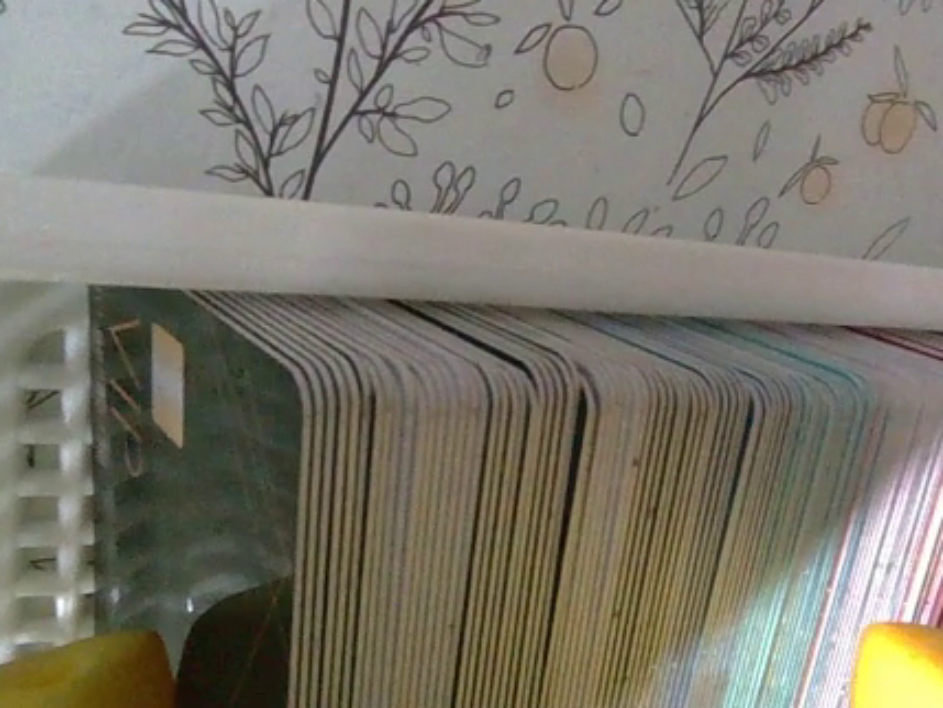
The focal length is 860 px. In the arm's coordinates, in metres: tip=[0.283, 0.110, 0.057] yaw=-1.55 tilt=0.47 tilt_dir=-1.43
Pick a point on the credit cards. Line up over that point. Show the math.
Credit cards: pixel (675, 566)
Spot straight below the gripper: (516, 669)
Offset right in the image ≈ 0.012 m
Offset up in the image ≈ 0.016 m
Image right, in the arm's axes = (cos(yaw), sin(yaw)) = (cos(-1.55), sin(-1.55)) = (0.021, -1.000)
Image up, in the arm's axes = (-sin(yaw), cos(yaw)) = (1.000, 0.021)
Move = offset right × image right + offset up × image up = 0.012 × (0.021, -1.000) + 0.016 × (1.000, 0.021) = (0.016, -0.012) m
Goal = tip + move = (0.283, 0.110) + (0.016, -0.012) = (0.299, 0.098) m
Length of the move = √(0.016² + (-0.012)²) = 0.02000 m
Lined up to begin with (within 0.02 m)? 0.02000 ≥ 0.02, so no
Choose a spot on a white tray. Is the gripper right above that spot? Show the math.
White tray: pixel (456, 245)
Spot straight below the gripper: (516, 669)
Offset right in the image ≈ -0.002 m
Offset up in the image ≈ 0.046 m
Image right, in the arm's axes = (cos(yaw), sin(yaw)) = (cos(-1.55), sin(-1.55)) = (0.021, -1.000)
Image up, in the arm's axes = (-sin(yaw), cos(yaw)) = (1.000, 0.021)
Move = offset right × image right + offset up × image up = -0.002 × (0.021, -1.000) + 0.046 × (1.000, 0.021) = (0.046, 0.003) m
Goal = tip + move = (0.283, 0.110) + (0.046, 0.003) = (0.329, 0.113) m
Length of the move = √(0.046² + 0.003²) = 0.046 m
Lined up (within 0.02 m)? 0.046 ≥ 0.02, so no
